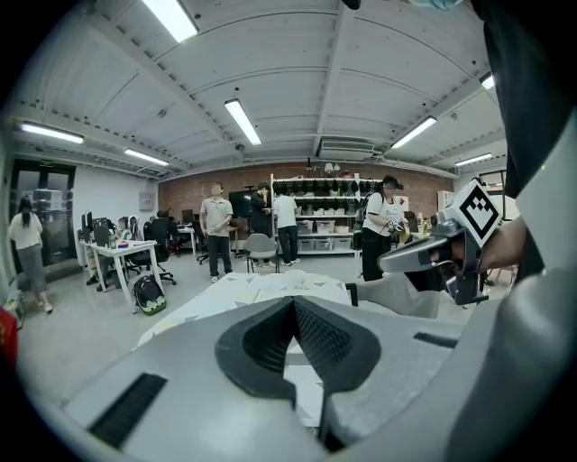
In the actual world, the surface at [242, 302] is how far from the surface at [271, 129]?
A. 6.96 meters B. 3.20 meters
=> B. 3.20 meters
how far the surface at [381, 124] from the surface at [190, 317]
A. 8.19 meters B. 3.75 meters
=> B. 3.75 meters
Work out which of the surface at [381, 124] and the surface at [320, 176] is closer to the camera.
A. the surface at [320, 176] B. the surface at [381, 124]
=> B. the surface at [381, 124]
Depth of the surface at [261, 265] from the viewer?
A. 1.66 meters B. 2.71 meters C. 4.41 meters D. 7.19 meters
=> B. 2.71 meters
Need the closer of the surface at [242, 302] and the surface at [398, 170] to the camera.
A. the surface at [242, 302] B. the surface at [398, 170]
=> A. the surface at [242, 302]
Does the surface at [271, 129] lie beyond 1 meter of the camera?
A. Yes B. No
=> A. Yes
